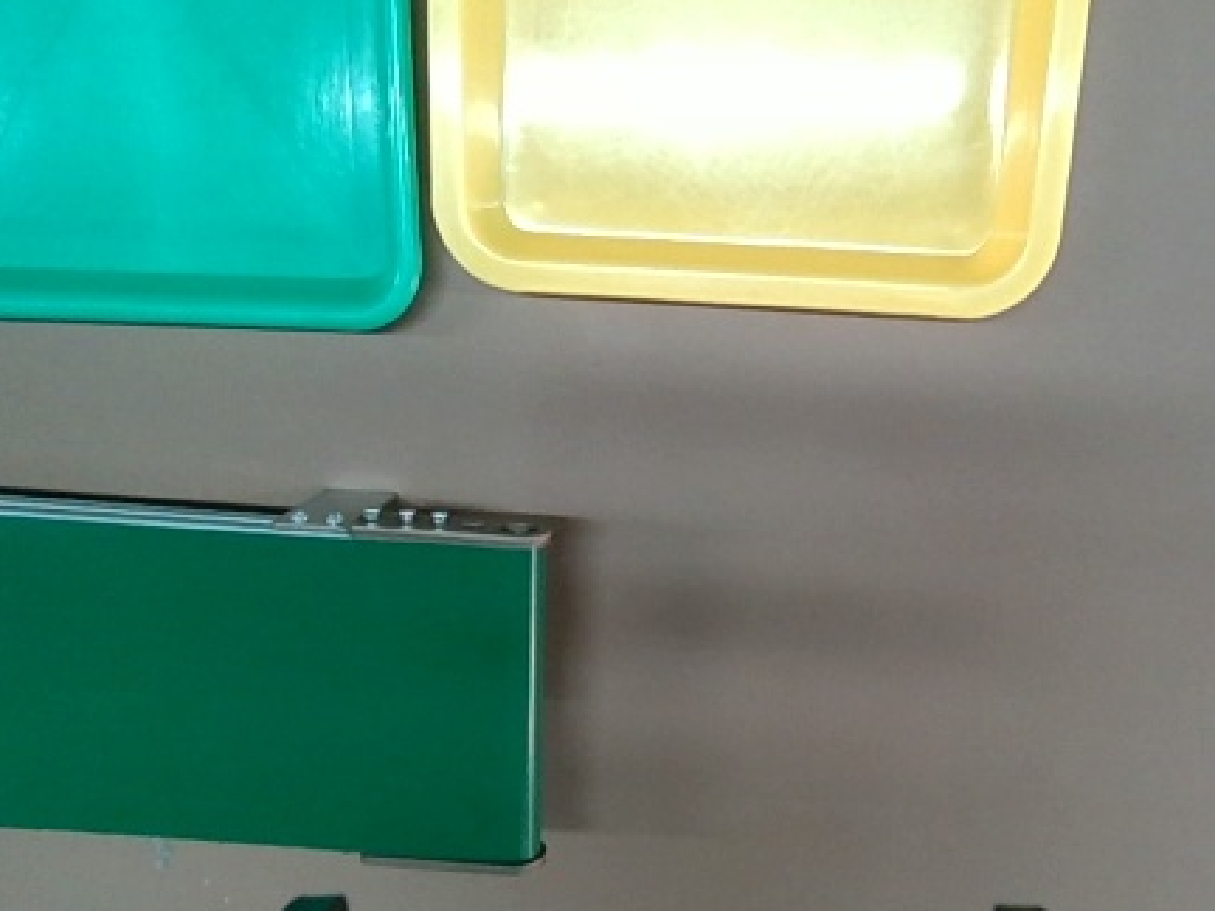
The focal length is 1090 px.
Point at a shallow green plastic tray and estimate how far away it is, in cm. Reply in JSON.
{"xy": [130, 88], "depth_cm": 47.1}
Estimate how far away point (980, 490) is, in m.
0.515
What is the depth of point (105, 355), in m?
0.504
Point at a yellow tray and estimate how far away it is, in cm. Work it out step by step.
Pixel: (735, 80)
Opposite edges: (431, 87), (1078, 87)
Size in pixels = 1078 − 431 = 647 px
Real size ≈ 26.6 cm
Depth = focal length × real size / size in pixels = 1090 × 26.6 / 647 = 44.8 cm
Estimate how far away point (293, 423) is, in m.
0.511
